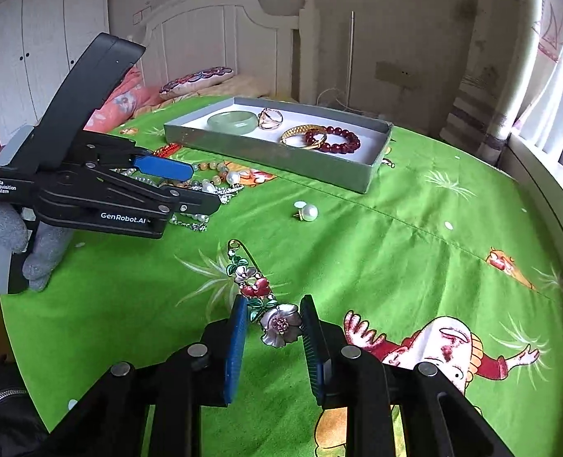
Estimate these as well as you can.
### Need depth of the headboard seen at (209, 31) from the camera. Answer in m. Format: JSON
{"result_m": 1.057}

### What depth would a depth sensor at the camera report for the surface at (152, 160) (m)? Format: JSON
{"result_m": 0.199}

### Estimate the distance from the camera to the flower brooch seen at (280, 323). Answer in m. Format: JSON
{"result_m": 0.109}

